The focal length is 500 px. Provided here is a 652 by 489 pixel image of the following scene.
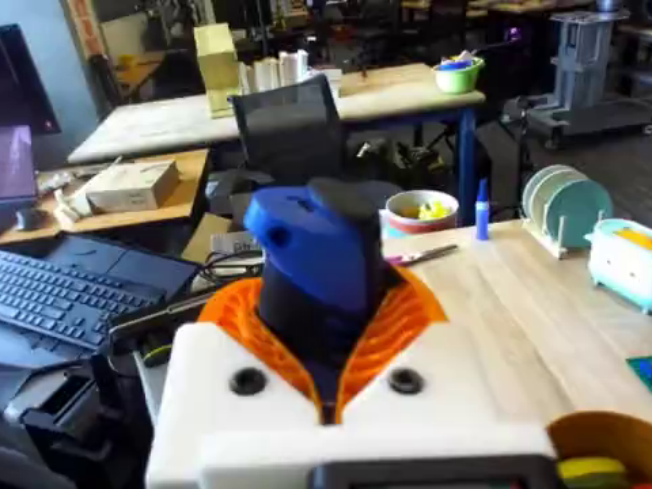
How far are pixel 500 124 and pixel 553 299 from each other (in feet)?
8.976

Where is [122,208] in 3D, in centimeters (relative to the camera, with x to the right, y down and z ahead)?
(-56.5, -10.0, 137.6)

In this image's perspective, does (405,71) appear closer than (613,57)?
Yes

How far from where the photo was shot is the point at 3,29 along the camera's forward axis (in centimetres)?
147.6

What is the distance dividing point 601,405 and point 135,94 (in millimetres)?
3482

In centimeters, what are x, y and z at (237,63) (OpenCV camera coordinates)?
(-37.7, -76.8, 208.8)

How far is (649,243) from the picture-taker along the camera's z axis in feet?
2.366

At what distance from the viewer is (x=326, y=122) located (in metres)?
1.891

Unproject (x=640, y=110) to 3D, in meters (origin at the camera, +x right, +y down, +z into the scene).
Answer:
(2.125, -0.907, 3.376)

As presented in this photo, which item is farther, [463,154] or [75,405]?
[463,154]

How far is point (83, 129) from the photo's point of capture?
2.721 meters

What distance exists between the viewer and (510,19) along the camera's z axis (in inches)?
136.78

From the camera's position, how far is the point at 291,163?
1.884 m

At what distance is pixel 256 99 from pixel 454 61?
784mm

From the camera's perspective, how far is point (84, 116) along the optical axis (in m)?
2.700

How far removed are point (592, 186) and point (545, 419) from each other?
1.512 feet

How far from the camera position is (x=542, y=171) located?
91.7 centimetres

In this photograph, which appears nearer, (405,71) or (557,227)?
(557,227)

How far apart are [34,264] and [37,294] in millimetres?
80

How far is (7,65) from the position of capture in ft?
4.979

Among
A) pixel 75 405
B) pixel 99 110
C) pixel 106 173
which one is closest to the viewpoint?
pixel 75 405

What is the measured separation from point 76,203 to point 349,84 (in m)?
1.360

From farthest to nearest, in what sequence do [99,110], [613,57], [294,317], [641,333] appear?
[613,57] → [99,110] → [641,333] → [294,317]
